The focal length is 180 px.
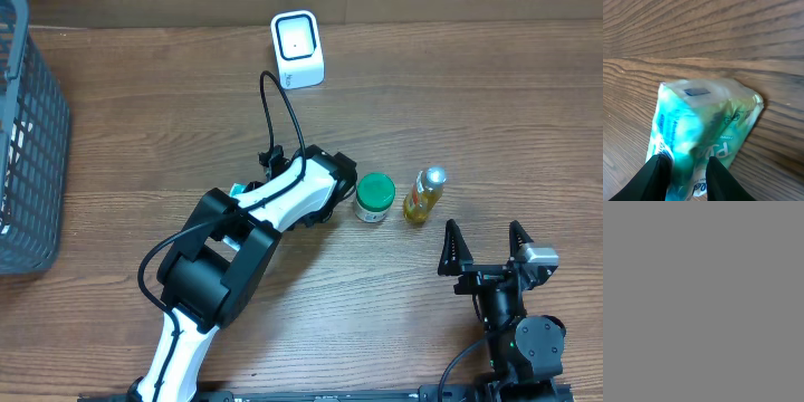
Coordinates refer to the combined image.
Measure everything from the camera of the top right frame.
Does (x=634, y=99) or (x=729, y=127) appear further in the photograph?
(x=634, y=99)

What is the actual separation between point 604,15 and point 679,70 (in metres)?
0.17

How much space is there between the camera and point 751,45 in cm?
10.2

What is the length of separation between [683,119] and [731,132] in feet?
0.10

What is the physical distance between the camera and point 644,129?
0.19m

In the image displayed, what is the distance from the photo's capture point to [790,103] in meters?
0.09

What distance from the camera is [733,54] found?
11.0 centimetres

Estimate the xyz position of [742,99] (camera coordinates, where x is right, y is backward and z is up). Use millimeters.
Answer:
(19, -91, 0)

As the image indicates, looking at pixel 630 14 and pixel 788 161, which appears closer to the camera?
pixel 788 161

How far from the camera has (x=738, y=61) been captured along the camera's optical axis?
108 mm

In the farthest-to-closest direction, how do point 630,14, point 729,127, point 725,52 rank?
point 630,14, point 725,52, point 729,127

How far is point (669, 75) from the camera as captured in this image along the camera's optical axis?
15.2cm

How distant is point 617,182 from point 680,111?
0.859ft

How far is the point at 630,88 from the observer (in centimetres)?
20.3

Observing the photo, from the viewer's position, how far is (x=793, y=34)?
88 millimetres

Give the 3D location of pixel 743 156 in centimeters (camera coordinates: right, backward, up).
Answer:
(2.4, -11.4, -3.4)

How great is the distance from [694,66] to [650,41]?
6.3 centimetres
